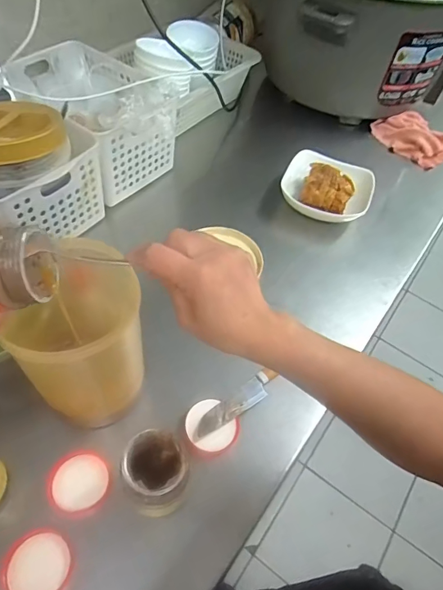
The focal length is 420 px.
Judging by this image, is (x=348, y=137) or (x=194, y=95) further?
(x=348, y=137)

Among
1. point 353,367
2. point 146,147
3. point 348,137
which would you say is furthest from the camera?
point 348,137

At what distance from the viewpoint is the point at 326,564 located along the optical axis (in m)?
1.19

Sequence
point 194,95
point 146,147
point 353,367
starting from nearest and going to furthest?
point 353,367, point 146,147, point 194,95

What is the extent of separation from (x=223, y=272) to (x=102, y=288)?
24.6 centimetres

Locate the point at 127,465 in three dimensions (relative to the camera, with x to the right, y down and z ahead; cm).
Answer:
(-8.5, 15.5, 37.6)

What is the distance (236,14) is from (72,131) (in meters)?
0.61

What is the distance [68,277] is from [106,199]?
0.23m

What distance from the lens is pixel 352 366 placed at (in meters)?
0.32

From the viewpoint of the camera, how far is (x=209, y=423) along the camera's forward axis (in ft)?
1.56

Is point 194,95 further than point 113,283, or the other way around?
point 194,95

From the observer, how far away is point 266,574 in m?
1.11

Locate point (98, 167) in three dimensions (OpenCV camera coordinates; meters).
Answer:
(-0.176, -0.182, 0.599)

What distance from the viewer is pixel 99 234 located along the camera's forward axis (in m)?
0.71

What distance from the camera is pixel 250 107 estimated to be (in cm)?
103.0

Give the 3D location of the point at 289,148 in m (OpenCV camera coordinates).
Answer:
(0.161, -0.349, 1.012)

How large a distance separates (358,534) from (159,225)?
1041mm

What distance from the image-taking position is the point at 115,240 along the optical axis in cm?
72.7

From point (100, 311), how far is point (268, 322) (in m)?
0.26

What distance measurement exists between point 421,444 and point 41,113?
0.56 metres

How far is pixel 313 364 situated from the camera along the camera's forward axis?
0.32 metres

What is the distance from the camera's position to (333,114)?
90.8 centimetres
